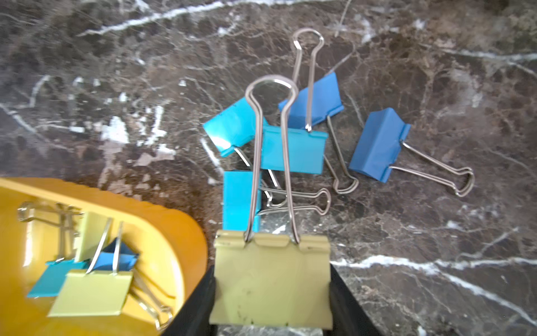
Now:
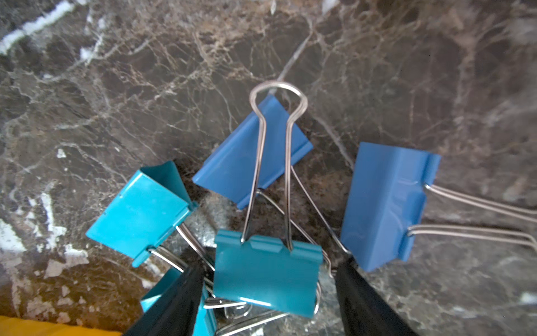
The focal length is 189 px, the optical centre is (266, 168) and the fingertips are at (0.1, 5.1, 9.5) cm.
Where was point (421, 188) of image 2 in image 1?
[398, 143]
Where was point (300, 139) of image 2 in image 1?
[339, 101]
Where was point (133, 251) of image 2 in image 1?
[225, 146]
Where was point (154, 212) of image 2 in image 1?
[246, 122]
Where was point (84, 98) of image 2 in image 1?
[211, 54]
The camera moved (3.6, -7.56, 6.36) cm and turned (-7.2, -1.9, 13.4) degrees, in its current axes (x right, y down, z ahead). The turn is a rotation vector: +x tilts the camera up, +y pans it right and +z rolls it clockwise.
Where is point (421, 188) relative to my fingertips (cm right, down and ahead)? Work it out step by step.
In image 1: (398, 143)
Lens distortion: small
Corrected for the turn = (398, 143) rotated by (7.2, 1.9, -13.4) degrees = (400, 85)
Disparity in y = 85 − 188 = -103 px
Pixels from centre = 85 − 168 = -83 px
Depth = (focal length × move down − pixels from centre × move ahead) ÷ disparity = (189 × (-7.56) − (-83) × 6.36) ÷ (-103) = (-1428.84 − (-527.88)) ÷ (-103) = -900.96 ÷ (-103) = 8.7 cm
Right of the camera = (x − centre x) × depth ÷ focal length = (421 − 266) × 8.7 ÷ 189 = 7.1 cm
Down from the camera = (y − centre y) × depth ÷ focal length = (188 − 168) × 8.7 ÷ 189 = 0.9 cm
Offset = (right, down, depth) − fingertips = (7.1, 0.9, 8.7) − (0.1, 5.1, 9.5) = (7.0, -4.2, -0.8) cm
Between the fingers? no
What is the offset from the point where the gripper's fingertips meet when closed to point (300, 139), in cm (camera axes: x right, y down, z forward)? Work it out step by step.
In image 1: (339, 101)
Lens distortion: small
Corrected for the turn = (339, 101) rotated by (7.2, 1.9, -13.4) degrees = (329, 55)
Disparity in y = 55 − 139 = -84 px
Pixels from centre = 55 − 168 = -113 px
Depth = (focal length × move down − pixels from centre × move ahead) ÷ disparity = (189 × (-7.56) − (-113) × 6.36) ÷ (-84) = (-1428.84 − (-718.68)) ÷ (-84) = -710.16 ÷ (-84) = 8.5 cm
Right of the camera = (x − centre x) × depth ÷ focal length = (300 − 266) × 8.5 ÷ 189 = 1.5 cm
Down from the camera = (y − centre y) × depth ÷ focal length = (139 − 168) × 8.5 ÷ 189 = -1.3 cm
Offset = (right, down, depth) − fingertips = (1.5, -1.3, 8.5) − (0.1, 5.1, 9.5) = (1.4, -6.4, -1.0) cm
Between the fingers? no
